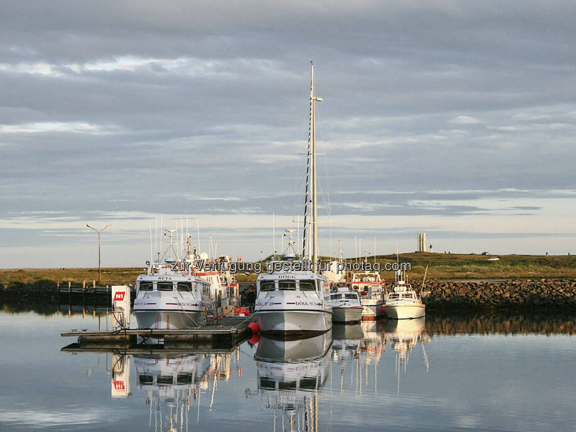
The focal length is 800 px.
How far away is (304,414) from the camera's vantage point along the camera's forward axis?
1050 inches

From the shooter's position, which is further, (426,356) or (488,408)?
(426,356)

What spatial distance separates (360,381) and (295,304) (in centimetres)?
1317

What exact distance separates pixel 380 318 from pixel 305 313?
22583 mm

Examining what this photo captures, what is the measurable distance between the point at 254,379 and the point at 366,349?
12.8 meters

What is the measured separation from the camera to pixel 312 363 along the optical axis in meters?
38.3

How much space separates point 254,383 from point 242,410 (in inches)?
214

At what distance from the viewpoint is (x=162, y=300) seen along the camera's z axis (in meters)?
46.5

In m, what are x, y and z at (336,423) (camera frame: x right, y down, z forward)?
(1.54, 6.53, 25.02)

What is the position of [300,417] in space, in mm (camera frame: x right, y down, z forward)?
(407, 6646, 26278)

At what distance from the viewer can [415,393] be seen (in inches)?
1193

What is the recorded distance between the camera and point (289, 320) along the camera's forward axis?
46283 mm

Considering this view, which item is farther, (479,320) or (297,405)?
(479,320)

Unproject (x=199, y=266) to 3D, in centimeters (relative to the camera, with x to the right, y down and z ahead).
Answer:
(-697, 400, 6258)

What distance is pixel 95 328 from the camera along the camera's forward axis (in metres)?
56.4

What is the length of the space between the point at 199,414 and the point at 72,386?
27.0 ft

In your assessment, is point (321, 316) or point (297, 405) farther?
point (321, 316)

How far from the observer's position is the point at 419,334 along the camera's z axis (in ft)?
173

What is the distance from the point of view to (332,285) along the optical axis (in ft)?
234

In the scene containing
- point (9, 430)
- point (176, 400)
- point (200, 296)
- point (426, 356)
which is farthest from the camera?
point (200, 296)

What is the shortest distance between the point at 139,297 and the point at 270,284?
7.74 m

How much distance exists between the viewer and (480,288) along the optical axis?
79.2 metres

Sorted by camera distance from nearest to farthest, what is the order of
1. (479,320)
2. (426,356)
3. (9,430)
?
(9,430)
(426,356)
(479,320)
